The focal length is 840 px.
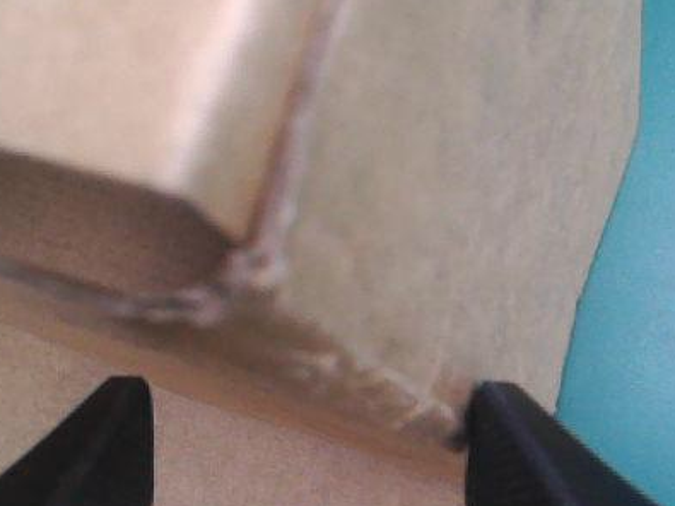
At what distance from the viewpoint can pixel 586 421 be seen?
21.9 centimetres

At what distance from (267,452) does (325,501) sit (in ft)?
0.070

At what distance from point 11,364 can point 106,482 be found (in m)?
0.191

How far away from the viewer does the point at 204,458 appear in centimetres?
24.4

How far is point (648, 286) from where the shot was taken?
22.1 cm

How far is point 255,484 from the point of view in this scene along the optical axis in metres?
0.238

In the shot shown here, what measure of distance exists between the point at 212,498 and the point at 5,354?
0.087 m

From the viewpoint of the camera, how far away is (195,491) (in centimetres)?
24.3

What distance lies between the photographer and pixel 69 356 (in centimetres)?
26.7

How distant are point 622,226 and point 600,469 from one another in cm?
14.1

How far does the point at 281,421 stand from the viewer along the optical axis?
23.5cm

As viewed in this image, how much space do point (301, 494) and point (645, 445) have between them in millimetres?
89

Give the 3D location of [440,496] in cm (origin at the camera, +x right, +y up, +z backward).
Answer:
(2.6, -6.3, -22.2)

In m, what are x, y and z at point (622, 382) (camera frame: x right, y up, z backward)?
(0.071, -0.032, -0.218)

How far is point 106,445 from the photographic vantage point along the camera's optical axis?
0.097 m

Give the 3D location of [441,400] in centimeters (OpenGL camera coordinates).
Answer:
(1.3, -1.9, -10.8)

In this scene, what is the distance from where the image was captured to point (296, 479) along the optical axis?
23.5 cm
